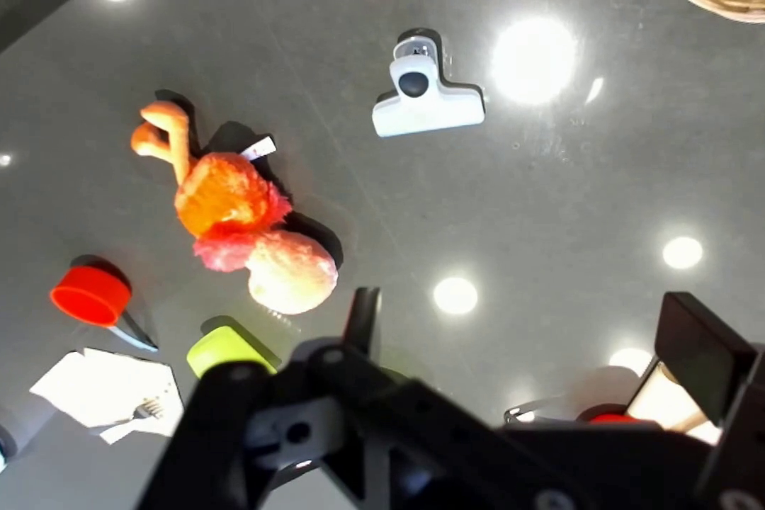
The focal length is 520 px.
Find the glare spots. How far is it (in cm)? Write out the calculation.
Position in the image: (535, 61)
Opposite edges: (492, 53), (574, 67)
Span in pixels = √((574 − 492)² + (67 − 53)²) = 83 px
Actual span ≈ 6.1 cm
Distance = focal length × actual span / span in pixels = 520 × 6.1 / 83 = 38.2 cm
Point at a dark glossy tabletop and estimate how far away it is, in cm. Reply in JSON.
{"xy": [575, 191], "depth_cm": 44.0}
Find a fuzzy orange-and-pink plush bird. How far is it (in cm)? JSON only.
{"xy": [230, 206], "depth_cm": 44.1}
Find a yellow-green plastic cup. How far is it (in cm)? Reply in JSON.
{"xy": [220, 348], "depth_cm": 58.9}
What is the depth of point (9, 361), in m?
0.75
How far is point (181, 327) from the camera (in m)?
0.63
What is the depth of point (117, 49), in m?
0.44
